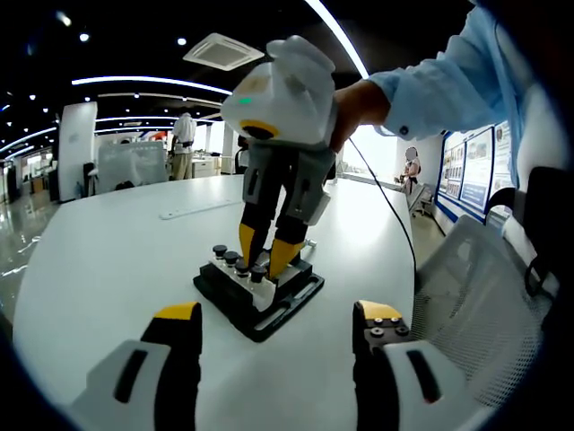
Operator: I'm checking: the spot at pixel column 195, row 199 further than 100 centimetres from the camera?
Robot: no
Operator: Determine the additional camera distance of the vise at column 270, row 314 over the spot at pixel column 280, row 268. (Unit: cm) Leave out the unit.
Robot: 3.0
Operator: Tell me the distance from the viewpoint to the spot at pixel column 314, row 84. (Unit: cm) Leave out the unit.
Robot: 9.3
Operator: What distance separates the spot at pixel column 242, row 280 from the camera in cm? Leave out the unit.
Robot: 19.8
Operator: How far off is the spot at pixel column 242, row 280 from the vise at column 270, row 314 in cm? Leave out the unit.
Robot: 5.6
